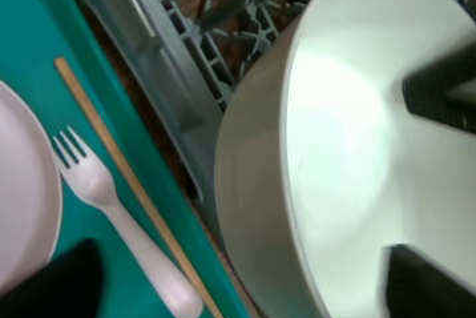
Input: Which way, right or left, is the correct direction to pan the camera to centre the white bowl seen at 384,192?
Output: right
Input: To drag the white bowl seen at 384,192 away from the centre of the photo, which way should it be pulled, right or left?
Output: right
